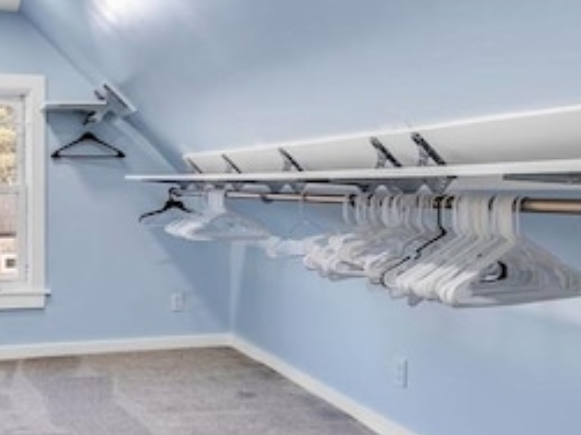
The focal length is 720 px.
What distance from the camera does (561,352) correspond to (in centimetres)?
277

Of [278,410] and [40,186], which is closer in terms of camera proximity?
[278,410]

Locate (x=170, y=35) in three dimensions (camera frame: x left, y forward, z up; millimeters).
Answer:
(549, 3199, 824)

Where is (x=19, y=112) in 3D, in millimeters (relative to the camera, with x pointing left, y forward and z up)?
(1951, 4926, 757)

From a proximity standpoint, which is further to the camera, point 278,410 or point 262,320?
point 262,320

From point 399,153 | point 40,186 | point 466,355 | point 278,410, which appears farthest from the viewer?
point 40,186

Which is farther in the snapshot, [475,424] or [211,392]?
[211,392]

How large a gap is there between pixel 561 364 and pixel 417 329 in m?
0.83

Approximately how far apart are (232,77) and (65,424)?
1.98 metres

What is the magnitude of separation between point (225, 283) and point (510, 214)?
11.8 ft

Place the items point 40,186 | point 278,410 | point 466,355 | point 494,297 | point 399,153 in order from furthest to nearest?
point 40,186 → point 278,410 → point 466,355 → point 399,153 → point 494,297

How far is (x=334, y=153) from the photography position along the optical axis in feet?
9.73

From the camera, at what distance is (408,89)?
2.36m

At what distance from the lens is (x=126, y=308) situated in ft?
17.2

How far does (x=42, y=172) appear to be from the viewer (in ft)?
16.1

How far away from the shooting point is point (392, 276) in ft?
7.74

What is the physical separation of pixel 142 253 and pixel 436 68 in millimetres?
3501

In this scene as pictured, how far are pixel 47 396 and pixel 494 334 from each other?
2463mm

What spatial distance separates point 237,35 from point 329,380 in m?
2.26

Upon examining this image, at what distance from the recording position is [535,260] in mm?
2203

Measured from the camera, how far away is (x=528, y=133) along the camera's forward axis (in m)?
2.01

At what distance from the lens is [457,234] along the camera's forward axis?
2.37 metres

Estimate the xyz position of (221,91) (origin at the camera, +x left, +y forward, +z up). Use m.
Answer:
(0.33, 3.35, 0.59)
